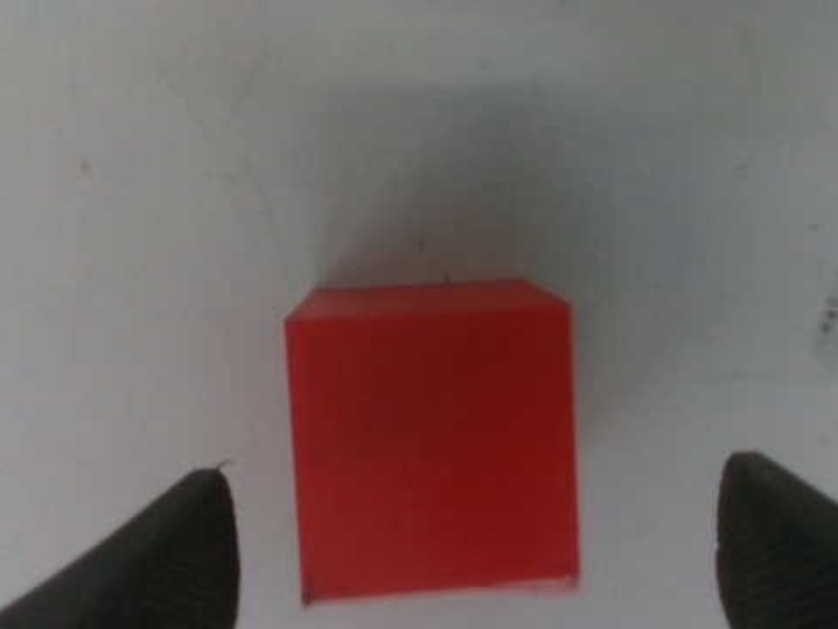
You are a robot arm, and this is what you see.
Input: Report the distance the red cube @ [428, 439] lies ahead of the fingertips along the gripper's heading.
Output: 0.013 meters.
